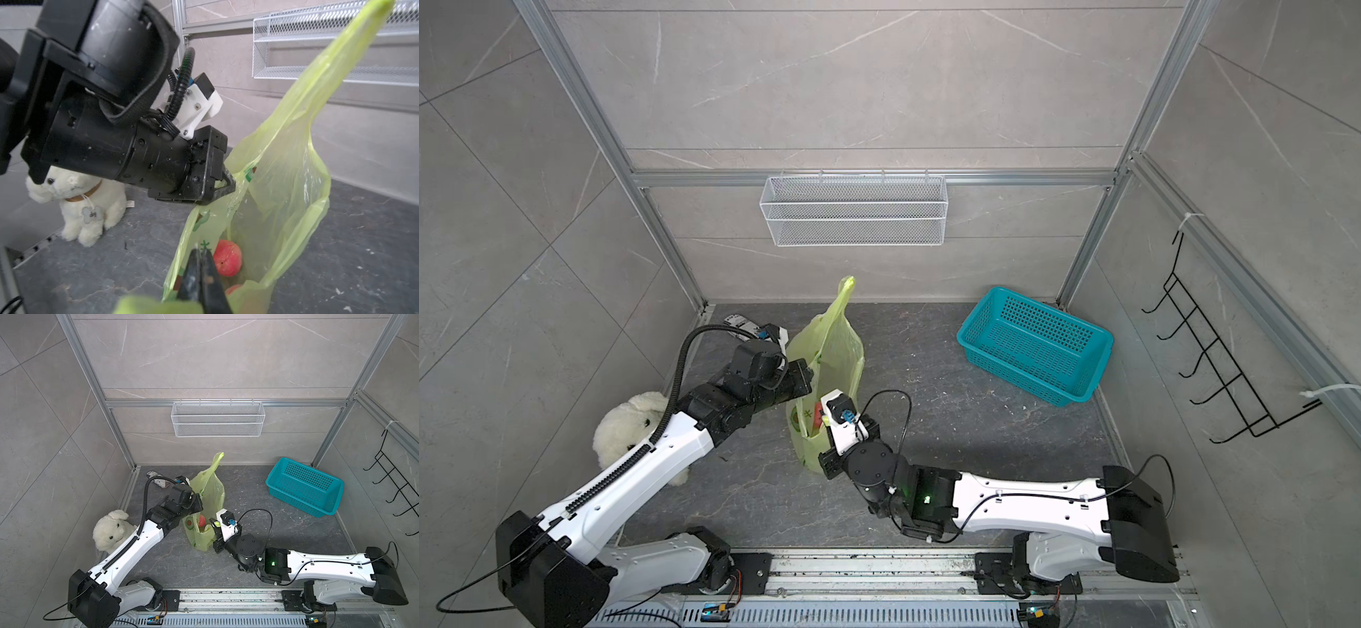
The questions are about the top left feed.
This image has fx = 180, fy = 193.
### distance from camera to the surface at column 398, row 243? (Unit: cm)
40.6 centimetres.

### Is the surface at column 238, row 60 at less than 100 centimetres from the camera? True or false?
True.

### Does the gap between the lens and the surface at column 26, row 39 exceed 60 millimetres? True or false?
True.

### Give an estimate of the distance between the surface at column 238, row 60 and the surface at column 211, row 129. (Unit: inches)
21.9 inches.

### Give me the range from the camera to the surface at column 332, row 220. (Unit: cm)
45.6 centimetres.

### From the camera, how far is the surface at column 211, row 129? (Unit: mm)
165 millimetres.

